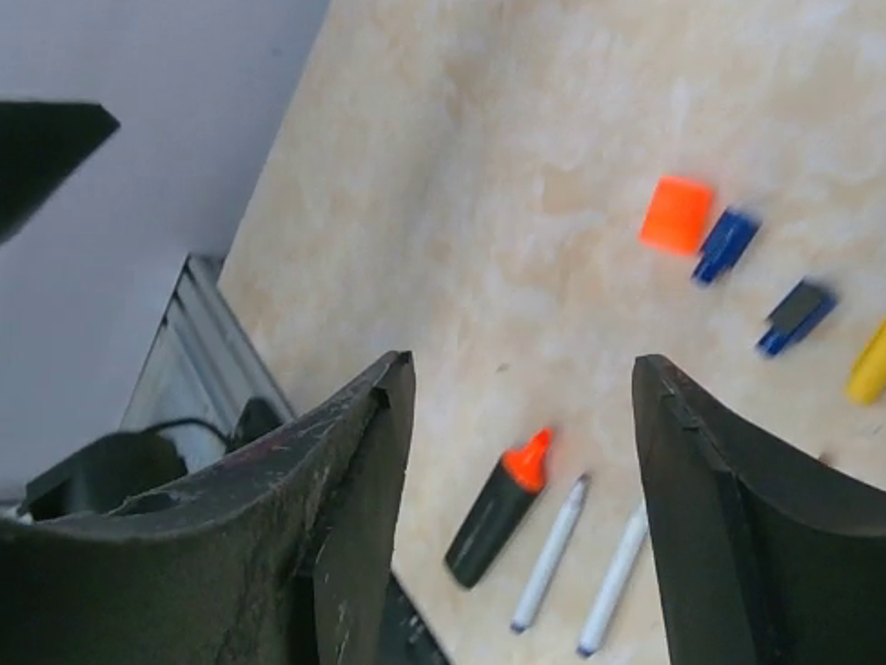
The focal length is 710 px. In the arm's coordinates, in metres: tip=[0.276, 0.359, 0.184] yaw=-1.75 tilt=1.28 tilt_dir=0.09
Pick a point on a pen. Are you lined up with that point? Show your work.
Pen: at (541, 573)
Going straight down, the gripper lands at: (817, 422)
Offset right in the image ≈ -0.138 m
Offset up in the image ≈ -0.063 m
Image right, in the arm's axes = (cos(yaw), sin(yaw)) = (cos(-1.75), sin(-1.75)) = (-0.178, -0.984)
Image up, in the arm's axes = (-sin(yaw), cos(yaw)) = (0.984, -0.178)
Move = offset right × image right + offset up × image up = -0.138 × (-0.178, -0.984) + (-0.063) × (0.984, -0.178) = (-0.037, 0.147) m
Goal = tip + move = (0.276, 0.359) + (-0.037, 0.147) = (0.239, 0.506) m
Length of the move = √((-0.037)² + 0.147²) = 0.152 m
Lined up (within 0.02 m)? 0.152 ≥ 0.02, so no
